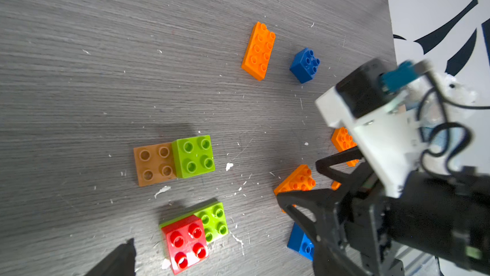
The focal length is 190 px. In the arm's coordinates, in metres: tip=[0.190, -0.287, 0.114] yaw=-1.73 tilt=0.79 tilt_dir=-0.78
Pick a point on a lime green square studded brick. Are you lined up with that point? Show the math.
Lime green square studded brick: pixel (192, 150)
Where the gripper would land if lowered vertically: (168, 220)
Gap right in the picture: about 0.011 m
Gap up in the picture: about 0.057 m
Picture right, in the arm's axes = (cos(yaw), sin(yaw)) = (cos(-1.73), sin(-1.73)) = (-0.159, -0.987)
Picture up, in the arm's axes = (-sin(yaw), cos(yaw)) = (0.987, -0.159)
Move = gap right * picture right + gap up * picture up = 0.011 * (-0.159, -0.987) + 0.057 * (0.987, -0.159) = (0.055, -0.020) m
Goal = tip + move = (0.190, -0.287) + (0.055, -0.020) = (0.245, -0.307) m
Length of the move = sqrt(0.055^2 + (-0.020)^2) = 0.059 m
Lined up (within 0.02 m)? 0.059 >= 0.02, so no
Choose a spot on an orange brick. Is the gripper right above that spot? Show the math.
Orange brick: pixel (261, 41)
Where the gripper would land if lowered vertically: (168, 220)
Gap right in the picture: about 0.106 m
Gap up in the picture: about 0.194 m
Picture right, in the arm's axes = (cos(yaw), sin(yaw)) = (cos(-1.73), sin(-1.73)) = (-0.159, -0.987)
Picture up, in the arm's axes = (-sin(yaw), cos(yaw)) = (0.987, -0.159)
Move = gap right * picture right + gap up * picture up = 0.106 * (-0.159, -0.987) + 0.194 * (0.987, -0.159) = (0.175, -0.135) m
Goal = tip + move = (0.190, -0.287) + (0.175, -0.135) = (0.365, -0.422) m
Length of the move = sqrt(0.175^2 + (-0.135)^2) = 0.221 m
Lined up (within 0.02 m)? 0.221 >= 0.02, so no
